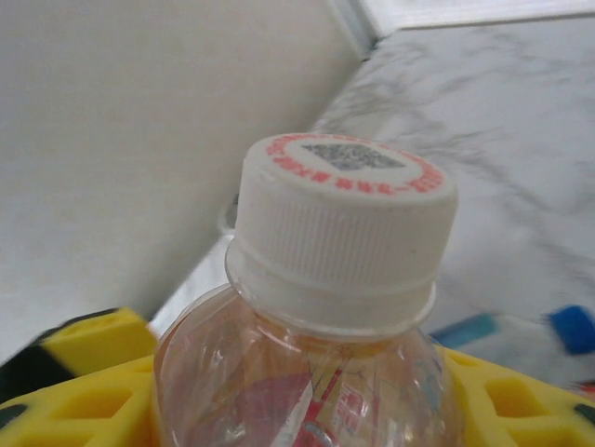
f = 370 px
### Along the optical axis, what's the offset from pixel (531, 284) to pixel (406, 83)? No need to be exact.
around 24 cm

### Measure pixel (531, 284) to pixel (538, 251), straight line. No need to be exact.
around 3 cm

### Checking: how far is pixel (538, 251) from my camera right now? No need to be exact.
around 30 cm

